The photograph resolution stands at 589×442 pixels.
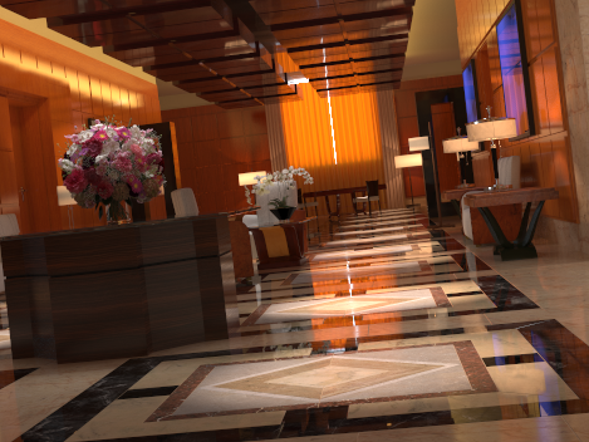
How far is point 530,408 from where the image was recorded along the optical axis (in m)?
3.82

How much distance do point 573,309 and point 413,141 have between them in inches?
437

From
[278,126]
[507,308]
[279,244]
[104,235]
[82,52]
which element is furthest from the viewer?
[278,126]

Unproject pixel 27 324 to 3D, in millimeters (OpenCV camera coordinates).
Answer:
(-1600, 619, 6617)

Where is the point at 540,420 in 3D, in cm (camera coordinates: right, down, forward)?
(79, 64, 363)

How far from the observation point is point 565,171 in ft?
33.2

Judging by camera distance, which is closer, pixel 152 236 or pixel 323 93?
pixel 152 236

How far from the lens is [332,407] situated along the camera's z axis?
4187mm

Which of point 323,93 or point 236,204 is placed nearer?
point 323,93

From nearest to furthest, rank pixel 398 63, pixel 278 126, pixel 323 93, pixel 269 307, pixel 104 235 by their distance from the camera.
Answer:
1. pixel 104 235
2. pixel 269 307
3. pixel 398 63
4. pixel 323 93
5. pixel 278 126

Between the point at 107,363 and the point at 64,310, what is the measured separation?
41cm

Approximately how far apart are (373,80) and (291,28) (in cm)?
1047

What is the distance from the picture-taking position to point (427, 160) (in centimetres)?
2195

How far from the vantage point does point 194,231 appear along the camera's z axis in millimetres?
6516

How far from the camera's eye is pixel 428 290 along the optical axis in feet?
26.5

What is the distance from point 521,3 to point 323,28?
19.4ft

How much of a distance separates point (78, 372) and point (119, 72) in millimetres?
18406

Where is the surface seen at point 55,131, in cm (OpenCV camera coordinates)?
(-386, -145, 1780)

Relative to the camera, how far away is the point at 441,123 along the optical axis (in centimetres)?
3337

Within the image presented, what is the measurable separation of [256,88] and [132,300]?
65.0ft

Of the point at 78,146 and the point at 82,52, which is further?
the point at 82,52

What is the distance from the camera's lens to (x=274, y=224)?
1194 cm

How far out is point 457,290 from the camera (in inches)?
310
